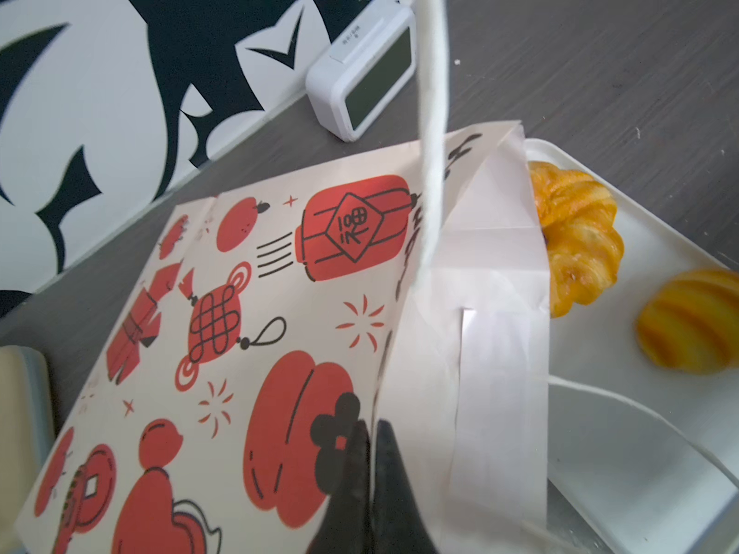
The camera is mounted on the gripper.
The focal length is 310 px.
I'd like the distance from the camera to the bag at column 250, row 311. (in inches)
Around 7.4 in.

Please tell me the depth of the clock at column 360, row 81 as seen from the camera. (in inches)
Around 12.3 in.

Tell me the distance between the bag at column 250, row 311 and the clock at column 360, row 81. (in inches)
Around 9.9 in.

